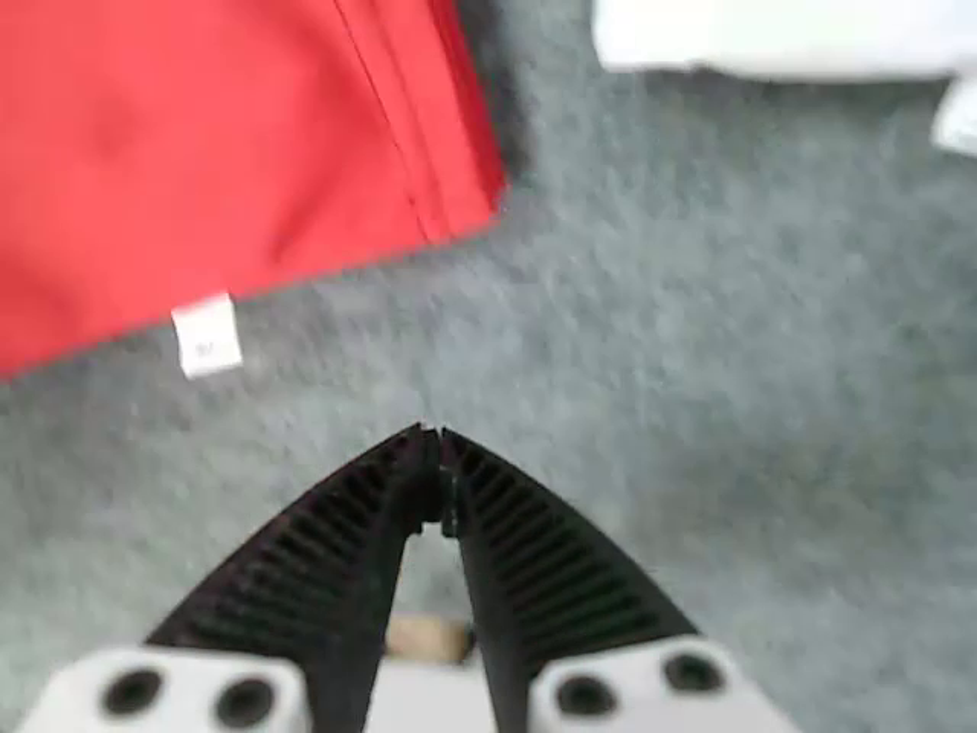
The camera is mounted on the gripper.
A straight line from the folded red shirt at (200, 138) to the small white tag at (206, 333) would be 0.05 m long.
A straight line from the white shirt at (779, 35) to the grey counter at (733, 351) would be 0.08 m long.
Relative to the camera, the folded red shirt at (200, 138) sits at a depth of 0.17 m.
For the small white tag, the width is 0.02 m.
